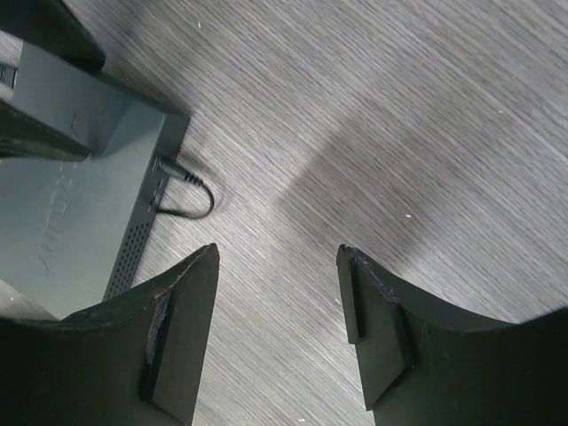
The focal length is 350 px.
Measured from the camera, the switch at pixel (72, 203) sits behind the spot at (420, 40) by 46 mm.
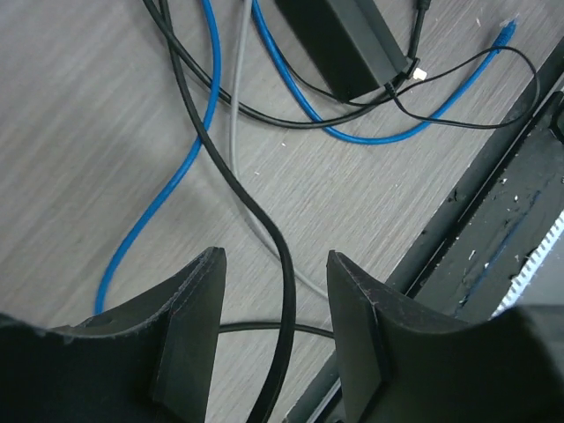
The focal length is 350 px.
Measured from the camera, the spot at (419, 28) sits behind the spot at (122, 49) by 75 mm.
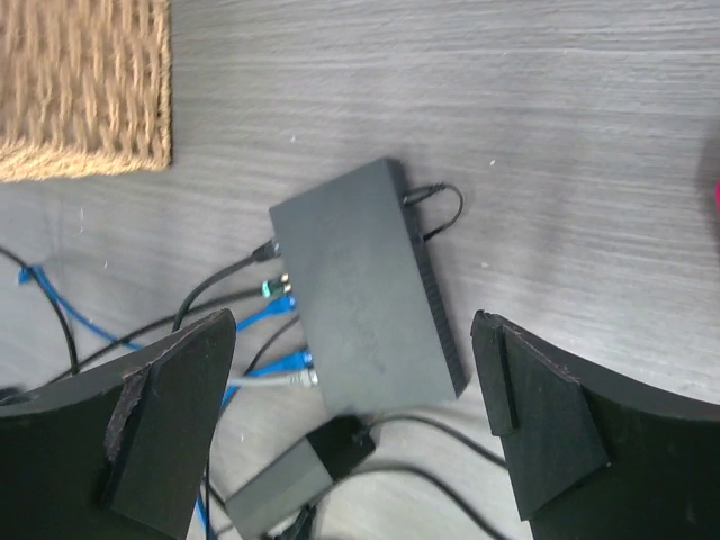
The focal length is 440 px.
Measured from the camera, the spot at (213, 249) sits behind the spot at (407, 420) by 78 mm.
